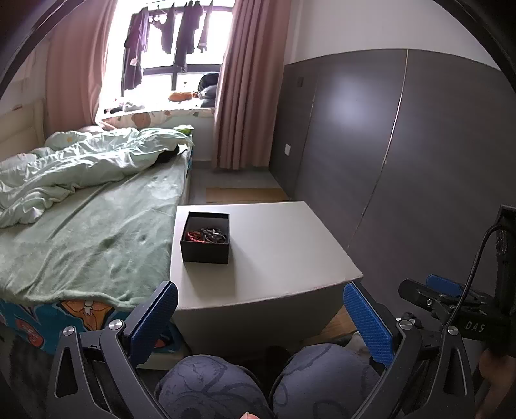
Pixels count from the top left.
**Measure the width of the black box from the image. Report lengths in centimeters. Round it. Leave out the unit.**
11

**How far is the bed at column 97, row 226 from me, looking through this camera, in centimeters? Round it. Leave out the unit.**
44

